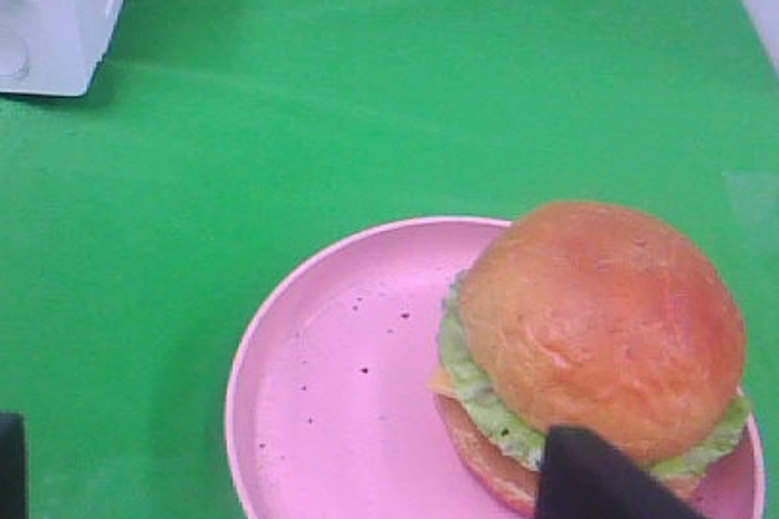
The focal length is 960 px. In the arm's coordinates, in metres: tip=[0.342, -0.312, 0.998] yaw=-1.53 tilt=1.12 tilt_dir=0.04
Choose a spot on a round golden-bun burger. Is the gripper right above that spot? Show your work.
Round golden-bun burger: at (597, 354)
Going straight down, the gripper lands: below the image
Offset right in the image ≈ 0.107 m
Offset up in the image ≈ 0.132 m
Image right, in the arm's axes = (cos(yaw), sin(yaw)) = (cos(-1.53), sin(-1.53)) = (0.041, -0.999)
Image up, in the arm's axes = (-sin(yaw), cos(yaw)) = (0.999, 0.041)
Move = offset right × image right + offset up × image up = 0.107 × (0.041, -0.999) + 0.132 × (0.999, 0.041) = (0.136, -0.101) m
Target = tip + move = (0.342, -0.312) + (0.136, -0.101) = (0.478, -0.413) m
Length of the move = √(0.136² + (-0.101)²) = 0.169 m
Lined up (within 0.02 m)? 0.169 ≥ 0.02, so no
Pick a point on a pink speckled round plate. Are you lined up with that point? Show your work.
Pink speckled round plate: at (368, 483)
Going straight down, the gripper lands: below the image
Offset right in the image ≈ 0.040 m
Offset up in the image ≈ 0.135 m
Image right, in the arm's axes = (cos(yaw), sin(yaw)) = (cos(-1.53), sin(-1.53)) = (0.041, -0.999)
Image up, in the arm's axes = (-sin(yaw), cos(yaw)) = (0.999, 0.041)
Move = offset right × image right + offset up × image up = 0.040 × (0.041, -0.999) + 0.135 × (0.999, 0.041) = (0.137, -0.034) m
Target = tip + move = (0.342, -0.312) + (0.137, -0.034) = (0.479, -0.346) m
Length of the move = √(0.137² + (-0.034)²) = 0.141 m
Lined up (within 0.02 m)? 0.141 ≥ 0.02, so no
